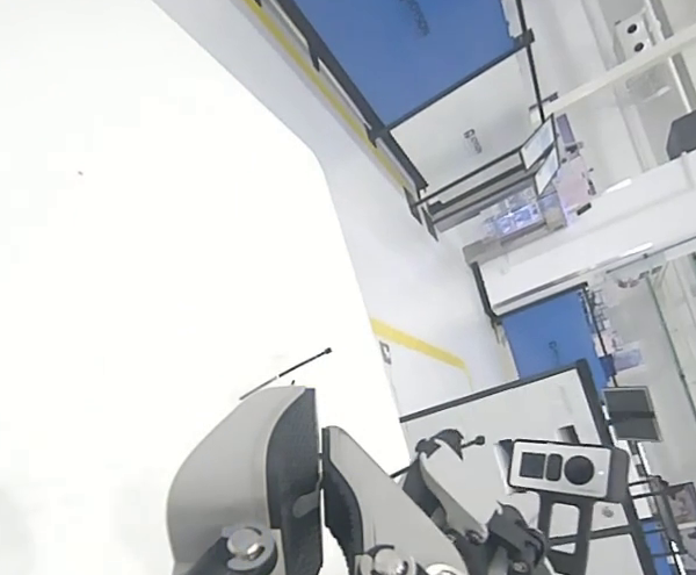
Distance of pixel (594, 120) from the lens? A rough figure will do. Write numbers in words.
fourteen feet
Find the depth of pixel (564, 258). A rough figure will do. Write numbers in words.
twelve feet
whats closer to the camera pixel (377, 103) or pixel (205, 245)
pixel (205, 245)
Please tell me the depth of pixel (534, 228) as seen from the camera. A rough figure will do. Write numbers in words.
thirteen feet
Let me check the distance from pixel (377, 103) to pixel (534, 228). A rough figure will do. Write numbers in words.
five feet
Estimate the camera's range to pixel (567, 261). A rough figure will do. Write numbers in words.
twelve feet
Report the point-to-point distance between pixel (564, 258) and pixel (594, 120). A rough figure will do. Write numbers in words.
four feet
